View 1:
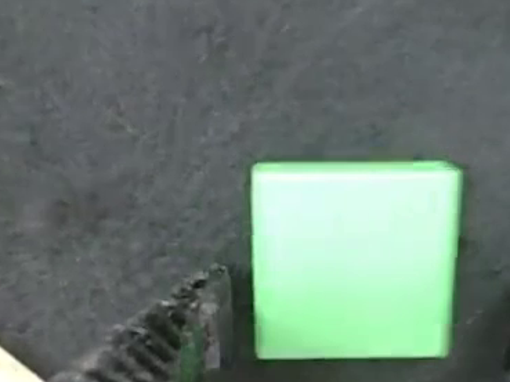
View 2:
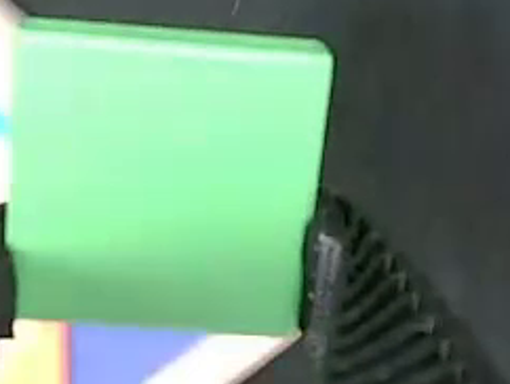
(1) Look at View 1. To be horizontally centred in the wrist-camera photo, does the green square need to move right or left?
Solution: left
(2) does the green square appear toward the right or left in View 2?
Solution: left
